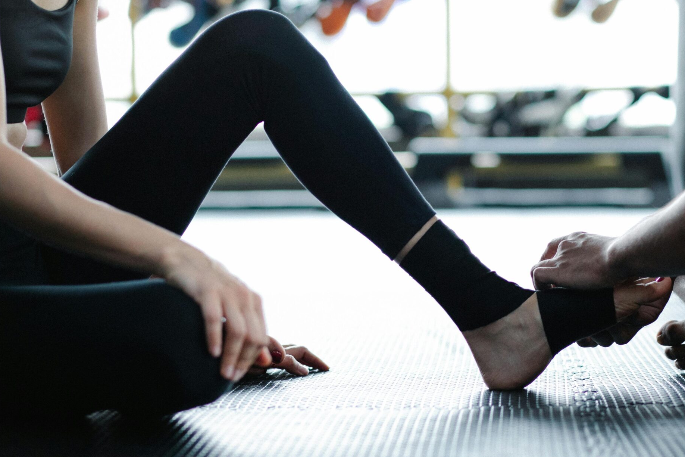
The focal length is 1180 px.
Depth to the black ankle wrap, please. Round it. approximately 4 feet
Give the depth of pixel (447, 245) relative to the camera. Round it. approximately 4 feet
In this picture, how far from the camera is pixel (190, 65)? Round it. approximately 4 feet
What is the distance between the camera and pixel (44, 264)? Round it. approximately 4 feet
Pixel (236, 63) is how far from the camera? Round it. approximately 4 feet
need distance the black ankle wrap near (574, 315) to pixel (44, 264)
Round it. approximately 2 feet
